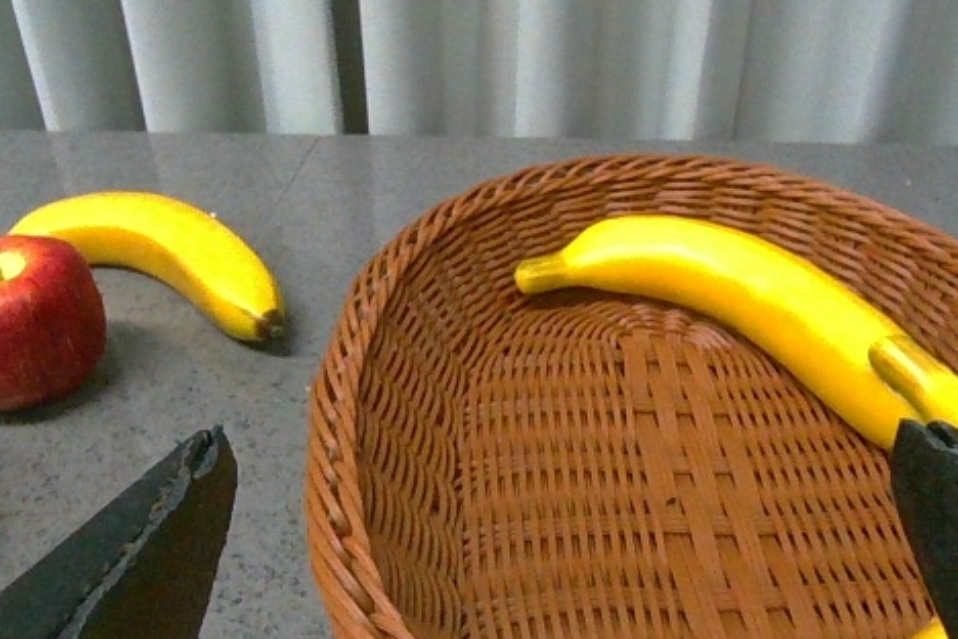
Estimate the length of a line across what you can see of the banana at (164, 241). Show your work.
True size ~ 4.2 cm
Endpoints: (149, 273), (184, 201)
Size in the image = sqrt((184 - 149)**2 + (273 - 201)**2) = 80 px
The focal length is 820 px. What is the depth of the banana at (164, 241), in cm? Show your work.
Depth = focal length * true size / size in the image = 820 * 4.2 / 80 = 43.0 cm
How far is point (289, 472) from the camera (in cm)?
31.6
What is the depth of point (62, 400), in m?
0.352
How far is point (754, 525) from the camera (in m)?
0.279
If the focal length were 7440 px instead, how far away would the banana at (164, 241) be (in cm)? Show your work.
Depth = focal length * true size / size in the image = 7440 * 4.2 / 80 = 390.6 cm
